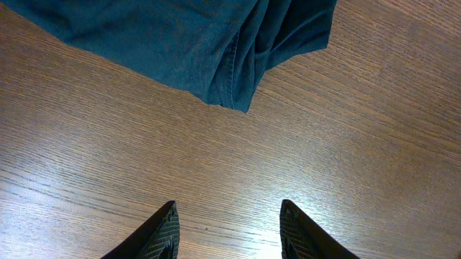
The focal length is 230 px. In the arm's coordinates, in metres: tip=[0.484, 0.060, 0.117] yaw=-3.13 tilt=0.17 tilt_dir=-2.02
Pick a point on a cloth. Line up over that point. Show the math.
Cloth: pixel (204, 45)
Where the gripper would land: (220, 126)
Offset right in the picture ≈ -0.012 m
Offset up in the picture ≈ 0.068 m
Picture right, in the arm's axes = (cos(yaw), sin(yaw)) = (cos(-3.13), sin(-3.13)) = (-1.000, -0.012)
Picture up, in the arm's axes = (-sin(yaw), cos(yaw)) = (0.012, -1.000)
Move = offset right × picture right + offset up × picture up = -0.012 × (-1.000, -0.012) + 0.068 × (0.012, -1.000) = (0.013, -0.068) m
New position = tip + move = (0.484, 0.060) + (0.013, -0.068) = (0.497, -0.008) m
Distance to move = √(0.013² + (-0.068)²) = 0.069 m
Lined up before moving (within 0.02 m)? 0.069 ≥ 0.02, so no
